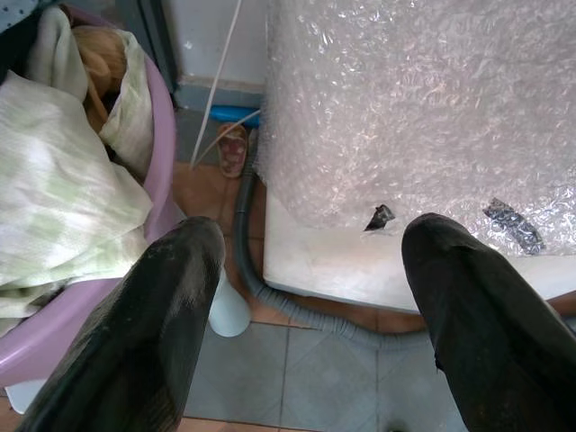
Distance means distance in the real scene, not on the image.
the point at (477, 391) distance from the point at (461, 18): 188 millimetres
deeper object, the point at (383, 223) vs the point at (477, 391): the point at (383, 223)
nearer item, the point at (56, 208) vs the point at (330, 17): the point at (56, 208)
nearer item, the point at (461, 18) vs the point at (411, 95): the point at (461, 18)
distance between the point at (383, 223) and the point at (330, 17): 180 millimetres
